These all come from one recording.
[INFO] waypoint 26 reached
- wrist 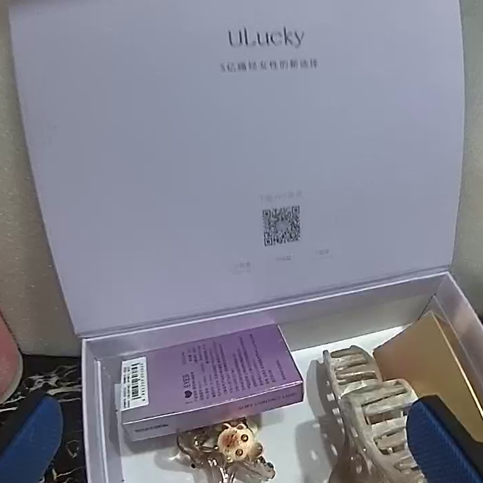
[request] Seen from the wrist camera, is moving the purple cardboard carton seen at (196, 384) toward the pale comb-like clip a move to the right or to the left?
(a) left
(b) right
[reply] (b)
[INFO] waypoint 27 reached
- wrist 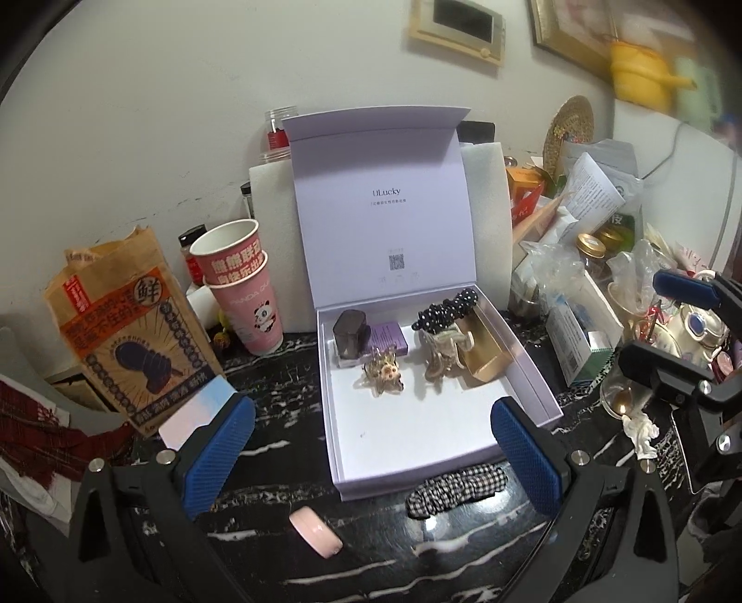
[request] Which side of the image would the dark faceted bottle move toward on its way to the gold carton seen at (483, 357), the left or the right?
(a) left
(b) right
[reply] (b)
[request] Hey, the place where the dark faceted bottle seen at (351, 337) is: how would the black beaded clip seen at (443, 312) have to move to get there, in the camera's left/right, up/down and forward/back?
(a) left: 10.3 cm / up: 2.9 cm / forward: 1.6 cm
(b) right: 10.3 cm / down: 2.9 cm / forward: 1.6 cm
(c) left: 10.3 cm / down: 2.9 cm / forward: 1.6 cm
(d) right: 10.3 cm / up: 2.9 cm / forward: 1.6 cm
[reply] (c)
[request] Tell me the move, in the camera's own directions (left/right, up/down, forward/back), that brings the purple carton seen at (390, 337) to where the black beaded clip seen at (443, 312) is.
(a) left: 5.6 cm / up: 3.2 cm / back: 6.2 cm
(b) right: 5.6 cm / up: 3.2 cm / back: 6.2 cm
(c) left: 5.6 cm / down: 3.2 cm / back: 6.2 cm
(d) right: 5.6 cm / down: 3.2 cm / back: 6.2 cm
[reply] (b)
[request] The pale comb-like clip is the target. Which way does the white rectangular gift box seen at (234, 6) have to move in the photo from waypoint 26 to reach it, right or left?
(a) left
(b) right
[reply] (b)
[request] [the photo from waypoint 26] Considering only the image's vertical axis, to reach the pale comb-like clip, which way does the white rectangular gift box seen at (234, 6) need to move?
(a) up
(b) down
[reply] (b)
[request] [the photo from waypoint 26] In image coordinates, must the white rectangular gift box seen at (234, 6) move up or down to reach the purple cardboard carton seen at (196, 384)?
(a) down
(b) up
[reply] (a)
